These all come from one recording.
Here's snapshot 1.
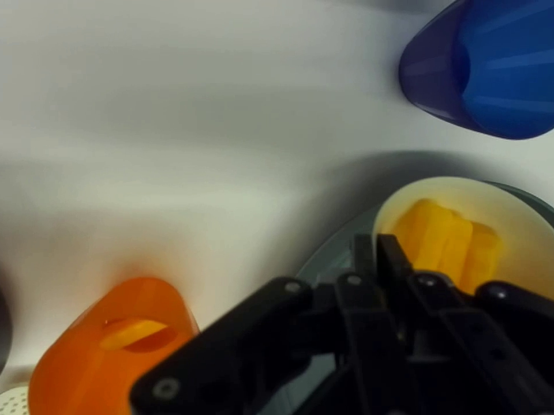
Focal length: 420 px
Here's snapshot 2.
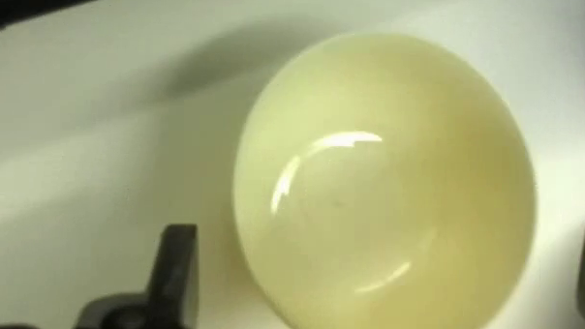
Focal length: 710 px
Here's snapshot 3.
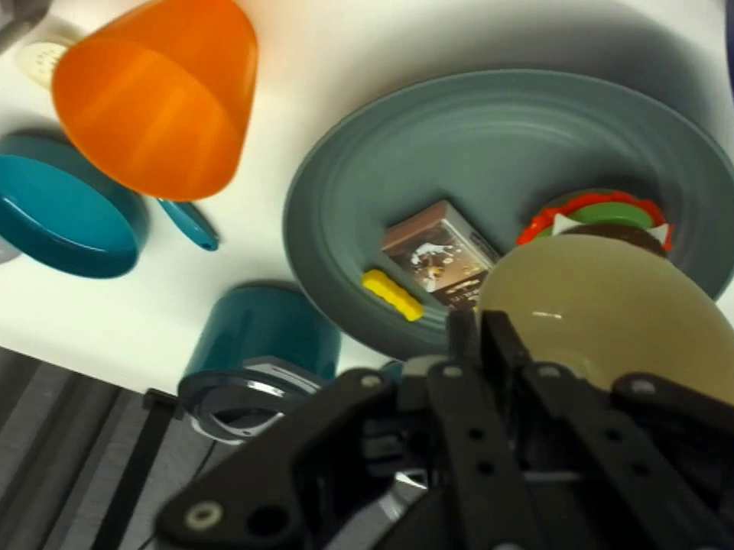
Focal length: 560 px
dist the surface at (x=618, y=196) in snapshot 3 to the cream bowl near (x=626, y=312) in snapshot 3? 13 cm.
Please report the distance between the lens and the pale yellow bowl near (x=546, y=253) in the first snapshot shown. 19 cm.
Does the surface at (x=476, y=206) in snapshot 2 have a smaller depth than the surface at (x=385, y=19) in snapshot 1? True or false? True.
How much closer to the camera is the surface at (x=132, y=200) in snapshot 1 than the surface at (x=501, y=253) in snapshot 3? 10 cm.
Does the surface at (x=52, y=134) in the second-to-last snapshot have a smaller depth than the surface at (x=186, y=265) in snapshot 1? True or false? True.
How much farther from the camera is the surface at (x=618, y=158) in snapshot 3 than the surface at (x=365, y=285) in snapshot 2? 9 cm.
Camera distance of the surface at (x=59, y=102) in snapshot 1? 23 cm.
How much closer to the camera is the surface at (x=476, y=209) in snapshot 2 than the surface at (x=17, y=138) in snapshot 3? 14 cm.
